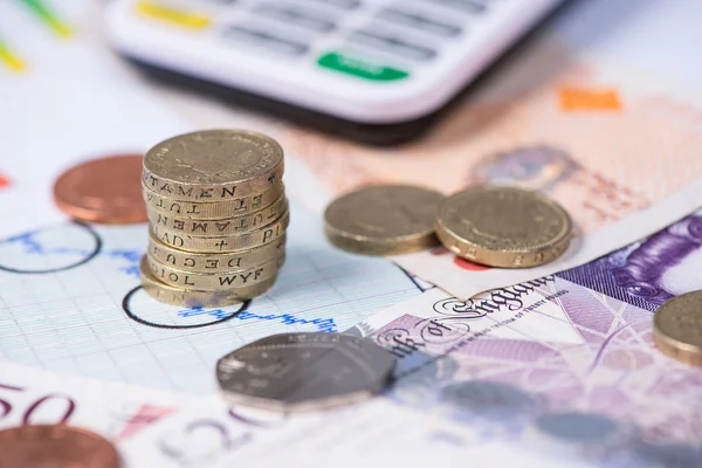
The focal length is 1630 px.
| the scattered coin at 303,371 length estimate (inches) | 1 |
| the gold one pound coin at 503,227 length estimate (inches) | 1 |
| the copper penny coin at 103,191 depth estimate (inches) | 12 |
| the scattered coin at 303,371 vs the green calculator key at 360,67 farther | green calculator key |
